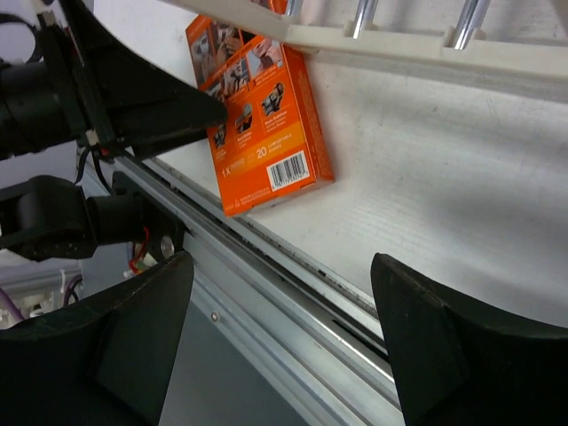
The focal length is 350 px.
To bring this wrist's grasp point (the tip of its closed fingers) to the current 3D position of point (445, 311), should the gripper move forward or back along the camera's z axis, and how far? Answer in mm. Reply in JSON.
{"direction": "back", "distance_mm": 65}

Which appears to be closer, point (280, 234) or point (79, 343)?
point (79, 343)

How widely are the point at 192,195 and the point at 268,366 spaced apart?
0.646 feet

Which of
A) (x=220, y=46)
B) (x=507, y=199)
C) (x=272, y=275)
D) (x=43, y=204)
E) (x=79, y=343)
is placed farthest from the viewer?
(x=43, y=204)

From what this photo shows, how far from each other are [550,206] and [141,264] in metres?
0.424

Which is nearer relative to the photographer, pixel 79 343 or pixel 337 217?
pixel 79 343

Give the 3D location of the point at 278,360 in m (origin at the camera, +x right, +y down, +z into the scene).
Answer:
(-0.003, 0.128, 0.298)

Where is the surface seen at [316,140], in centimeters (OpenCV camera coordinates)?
(2.3, -4.7, 23.3)

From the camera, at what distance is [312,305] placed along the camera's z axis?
0.276 m

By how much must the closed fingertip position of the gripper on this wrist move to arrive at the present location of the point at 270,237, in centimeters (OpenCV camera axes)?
(-0.7, 0.3, 14.8)

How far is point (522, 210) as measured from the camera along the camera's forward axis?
0.538 ft

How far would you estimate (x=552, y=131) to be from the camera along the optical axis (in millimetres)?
154

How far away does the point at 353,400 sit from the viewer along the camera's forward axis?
0.807ft

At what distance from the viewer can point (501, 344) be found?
61 millimetres

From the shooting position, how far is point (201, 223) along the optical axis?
0.376m

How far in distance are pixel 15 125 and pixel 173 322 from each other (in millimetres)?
196

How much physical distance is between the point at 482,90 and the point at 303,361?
0.226 meters

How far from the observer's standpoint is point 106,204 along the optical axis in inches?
16.27

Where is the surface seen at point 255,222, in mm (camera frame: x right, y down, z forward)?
(-24, 9, 307)

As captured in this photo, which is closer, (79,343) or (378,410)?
(79,343)

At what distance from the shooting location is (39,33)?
212 millimetres

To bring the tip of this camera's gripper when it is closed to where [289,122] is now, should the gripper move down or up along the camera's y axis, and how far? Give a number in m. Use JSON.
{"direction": "up", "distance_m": 0.078}

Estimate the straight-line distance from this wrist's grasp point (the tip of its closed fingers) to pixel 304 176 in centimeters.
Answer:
9.0

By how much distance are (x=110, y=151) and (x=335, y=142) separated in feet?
0.492

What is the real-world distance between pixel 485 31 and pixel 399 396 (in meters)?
0.170

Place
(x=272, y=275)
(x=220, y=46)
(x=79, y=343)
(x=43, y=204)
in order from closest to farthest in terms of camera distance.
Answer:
(x=79, y=343) < (x=220, y=46) < (x=272, y=275) < (x=43, y=204)

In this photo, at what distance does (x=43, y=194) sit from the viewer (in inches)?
14.14
